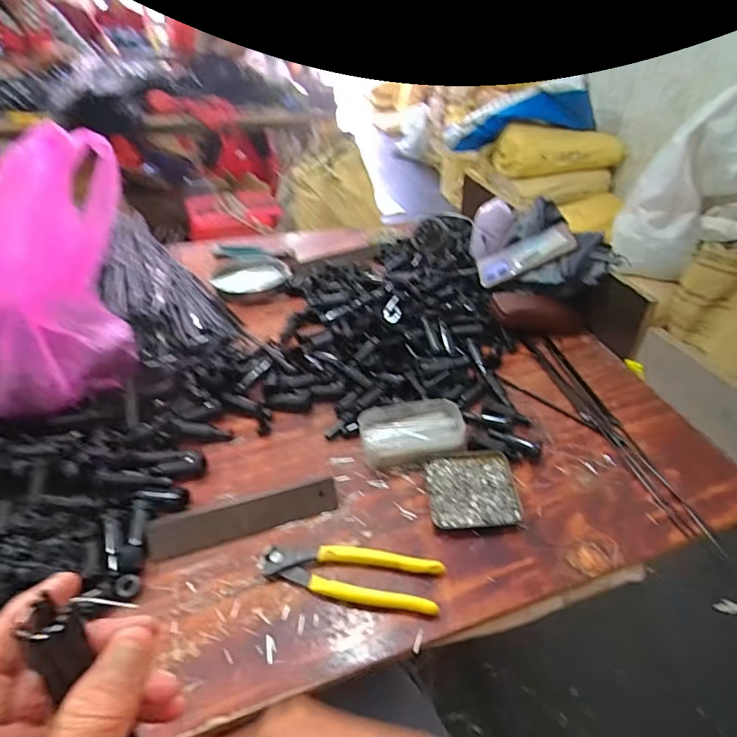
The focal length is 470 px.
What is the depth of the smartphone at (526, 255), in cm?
79.4
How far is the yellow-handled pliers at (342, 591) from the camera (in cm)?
43.6
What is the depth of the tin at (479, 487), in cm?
52.2
